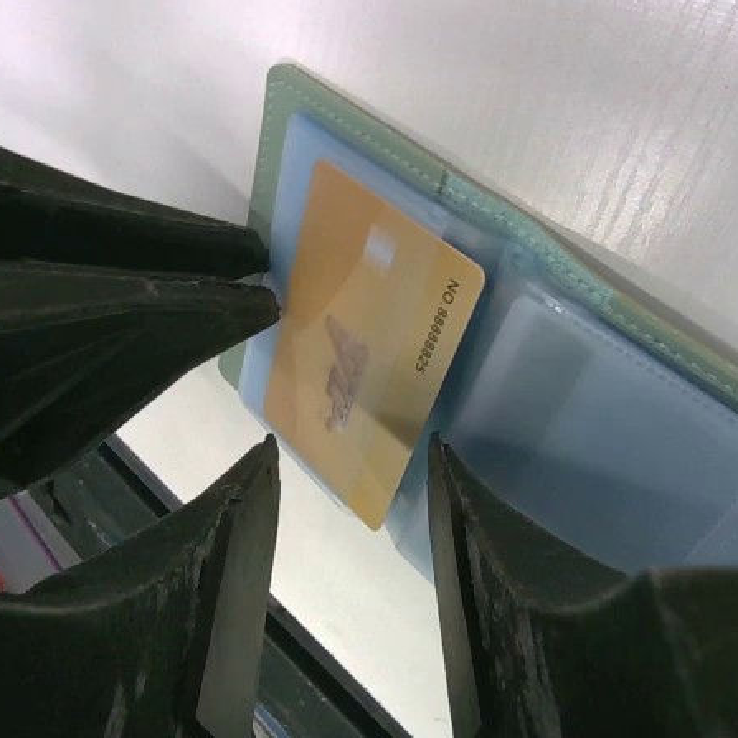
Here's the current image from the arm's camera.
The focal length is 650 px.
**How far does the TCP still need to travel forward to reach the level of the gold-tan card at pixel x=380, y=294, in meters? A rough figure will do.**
The gold-tan card at pixel x=380, y=294 is 0.03 meters ahead.

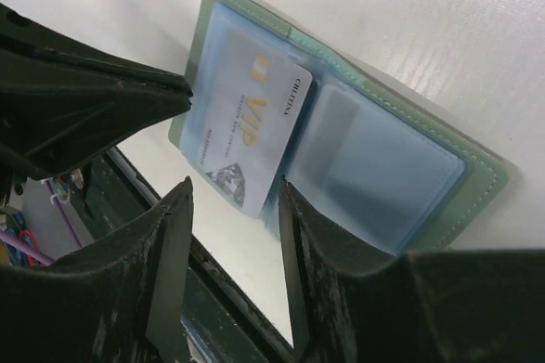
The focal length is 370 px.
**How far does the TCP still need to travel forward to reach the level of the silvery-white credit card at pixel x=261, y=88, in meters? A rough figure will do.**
The silvery-white credit card at pixel x=261, y=88 is 0.05 meters ahead.

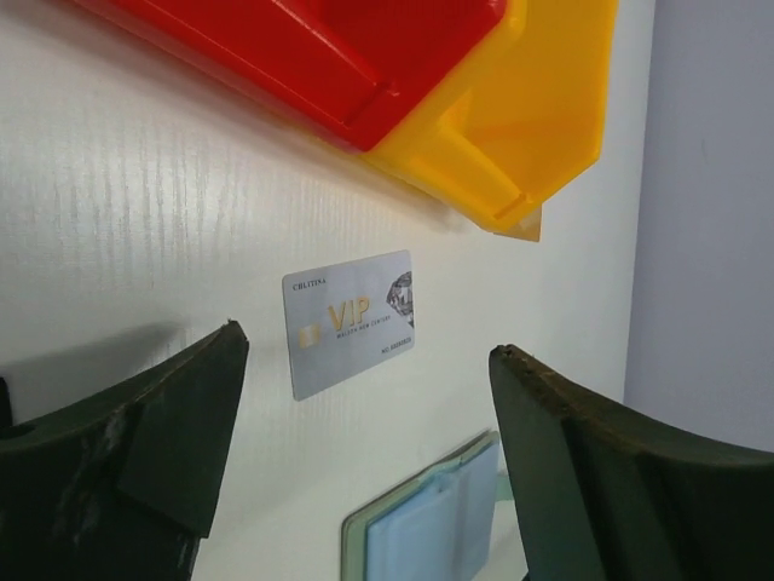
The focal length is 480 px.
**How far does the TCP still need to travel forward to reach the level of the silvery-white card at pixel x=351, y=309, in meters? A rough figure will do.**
The silvery-white card at pixel x=351, y=309 is 0.05 meters ahead.

